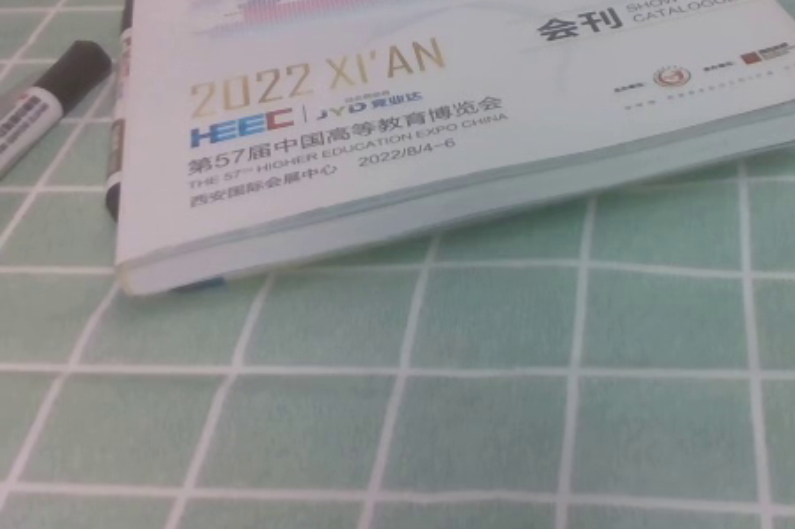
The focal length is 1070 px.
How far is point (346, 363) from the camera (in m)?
0.280
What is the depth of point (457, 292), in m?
0.299
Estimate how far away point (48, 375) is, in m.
0.285
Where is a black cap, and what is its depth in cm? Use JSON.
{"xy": [80, 68], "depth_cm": 39.0}
